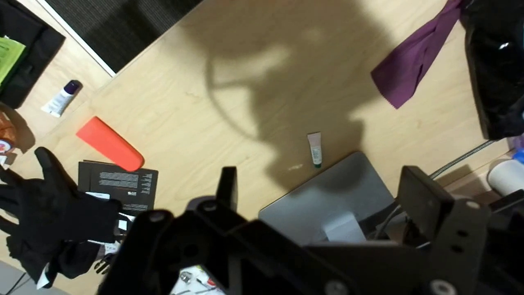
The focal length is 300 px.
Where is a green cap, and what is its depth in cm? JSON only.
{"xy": [317, 165], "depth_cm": 56.1}
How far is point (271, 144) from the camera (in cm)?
53.2
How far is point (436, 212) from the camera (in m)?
0.127
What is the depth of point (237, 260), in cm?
9.5
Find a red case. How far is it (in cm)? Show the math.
Location: (111, 143)
Endpoints: (104, 156), (120, 135)
Apparent size = √((120 − 104)² + (156 − 135)²) = 26 px
True size ≈ 4.3 cm
Distance = focal length × true size ÷ apparent size = 300 × 4.3 ÷ 26 = 49.6 cm
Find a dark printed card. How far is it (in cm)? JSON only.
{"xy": [123, 182], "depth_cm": 53.2}
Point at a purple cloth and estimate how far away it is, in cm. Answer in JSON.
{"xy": [409, 66], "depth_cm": 47.6}
